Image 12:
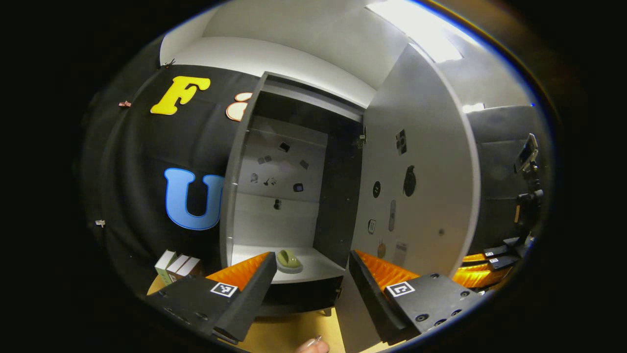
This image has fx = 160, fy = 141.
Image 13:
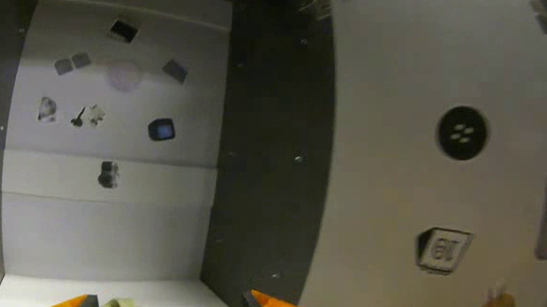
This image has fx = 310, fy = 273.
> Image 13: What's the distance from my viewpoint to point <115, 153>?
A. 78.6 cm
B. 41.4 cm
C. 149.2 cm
B
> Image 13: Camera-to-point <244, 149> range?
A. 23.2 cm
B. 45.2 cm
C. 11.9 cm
B
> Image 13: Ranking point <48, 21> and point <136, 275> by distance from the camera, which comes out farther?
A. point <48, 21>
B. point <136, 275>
B
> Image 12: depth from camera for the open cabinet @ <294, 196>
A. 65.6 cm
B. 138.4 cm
A
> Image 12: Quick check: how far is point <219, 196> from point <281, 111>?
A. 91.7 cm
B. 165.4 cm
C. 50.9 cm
C
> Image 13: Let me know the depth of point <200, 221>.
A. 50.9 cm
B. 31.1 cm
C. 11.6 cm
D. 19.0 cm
A
